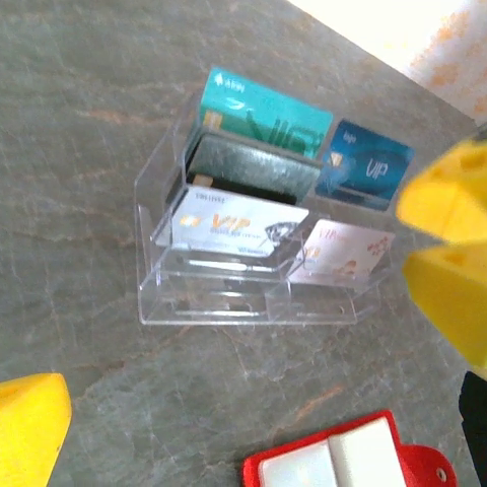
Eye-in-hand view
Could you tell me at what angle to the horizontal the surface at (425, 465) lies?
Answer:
61°
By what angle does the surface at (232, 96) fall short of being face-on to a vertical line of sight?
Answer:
48°
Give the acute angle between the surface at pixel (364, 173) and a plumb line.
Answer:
42°
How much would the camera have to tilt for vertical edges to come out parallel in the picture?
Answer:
48°
